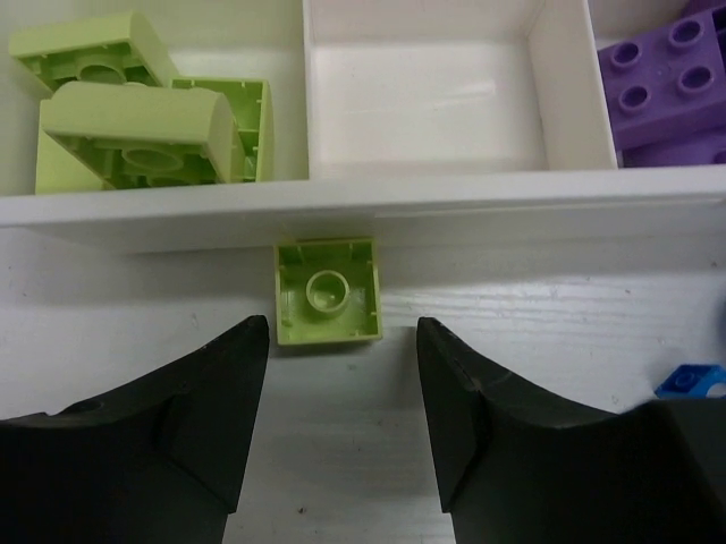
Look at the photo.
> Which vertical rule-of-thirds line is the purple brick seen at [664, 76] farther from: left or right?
Left.
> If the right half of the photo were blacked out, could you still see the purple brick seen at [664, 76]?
No.
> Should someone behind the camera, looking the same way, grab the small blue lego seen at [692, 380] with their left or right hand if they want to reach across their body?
Left.
